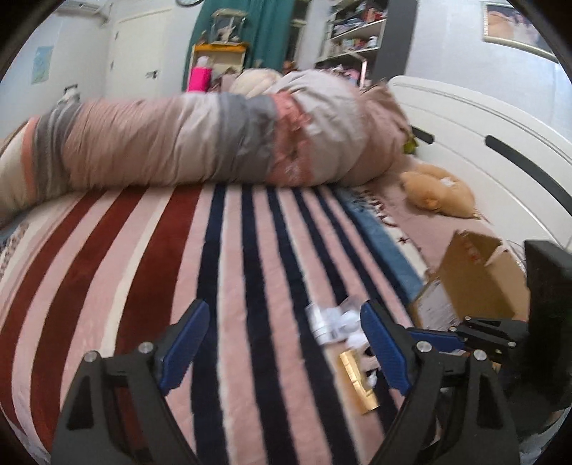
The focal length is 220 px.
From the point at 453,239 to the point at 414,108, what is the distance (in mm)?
1131

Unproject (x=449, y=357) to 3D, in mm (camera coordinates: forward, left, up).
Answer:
(61, -66, -47)

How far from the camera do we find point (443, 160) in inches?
30.60

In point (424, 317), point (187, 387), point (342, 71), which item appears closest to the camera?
point (187, 387)

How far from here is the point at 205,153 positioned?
46.0 cm

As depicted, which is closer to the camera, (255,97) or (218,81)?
(255,97)

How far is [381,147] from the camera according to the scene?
570mm

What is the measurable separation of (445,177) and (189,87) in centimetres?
253.0

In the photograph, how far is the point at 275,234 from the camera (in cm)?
44.3

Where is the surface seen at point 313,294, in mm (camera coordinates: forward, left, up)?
(335, -43, -82)

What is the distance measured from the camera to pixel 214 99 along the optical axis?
46.4 centimetres

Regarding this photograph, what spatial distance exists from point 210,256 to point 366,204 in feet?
1.62

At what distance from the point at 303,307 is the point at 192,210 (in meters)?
0.32

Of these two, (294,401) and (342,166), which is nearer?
(294,401)

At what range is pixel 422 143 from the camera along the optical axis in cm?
89.5

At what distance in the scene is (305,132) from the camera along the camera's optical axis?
1.664 feet

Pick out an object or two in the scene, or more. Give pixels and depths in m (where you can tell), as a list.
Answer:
- tan plush toy [436,193]: 0.486 m
- striped blanket [229,272]: 0.338 m
- open cardboard box [472,279]: 0.199 m
- flat gold box [358,381]: 0.224 m
- rolled striped duvet [200,143]: 0.442 m
- white headboard [501,118]

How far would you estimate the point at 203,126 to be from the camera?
1.419ft
